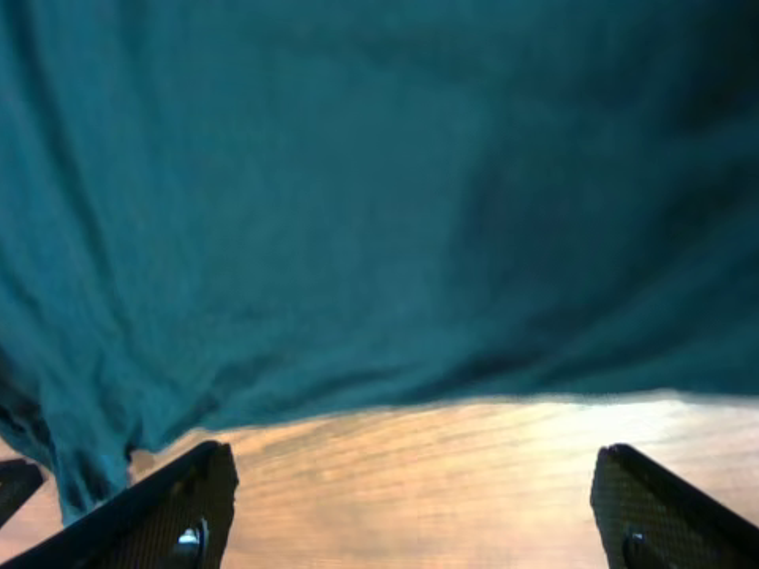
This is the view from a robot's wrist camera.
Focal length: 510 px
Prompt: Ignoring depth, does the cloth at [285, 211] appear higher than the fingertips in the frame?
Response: Yes.

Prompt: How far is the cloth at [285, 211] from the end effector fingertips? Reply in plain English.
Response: The cloth sits 4.8 inches from the gripper's fingertips.

